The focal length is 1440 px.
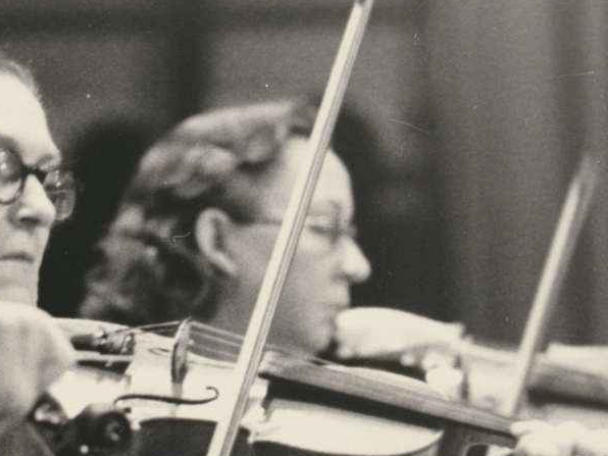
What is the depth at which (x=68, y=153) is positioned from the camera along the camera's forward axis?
2.22m

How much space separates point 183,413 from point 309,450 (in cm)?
19

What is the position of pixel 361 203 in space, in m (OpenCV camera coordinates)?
(0.09, -0.04, 2.29)

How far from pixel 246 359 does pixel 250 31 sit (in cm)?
54

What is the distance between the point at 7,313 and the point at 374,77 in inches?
27.1

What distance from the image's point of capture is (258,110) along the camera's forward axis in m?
2.27

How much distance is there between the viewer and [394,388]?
2.18 meters

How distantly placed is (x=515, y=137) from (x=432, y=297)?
287mm

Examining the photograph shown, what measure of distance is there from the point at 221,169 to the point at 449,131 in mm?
367

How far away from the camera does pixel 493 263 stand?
7.58ft

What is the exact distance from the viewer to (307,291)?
2244mm

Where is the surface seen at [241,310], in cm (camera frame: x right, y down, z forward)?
(-10, 13, 220)

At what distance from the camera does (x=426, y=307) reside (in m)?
2.28

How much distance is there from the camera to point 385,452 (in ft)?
6.98

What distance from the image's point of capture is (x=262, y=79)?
2.28 m

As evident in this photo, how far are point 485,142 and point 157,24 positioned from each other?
1.80 ft

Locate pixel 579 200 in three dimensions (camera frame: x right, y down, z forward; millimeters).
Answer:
(430, -41, 2342)

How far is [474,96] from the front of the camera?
2.34 metres
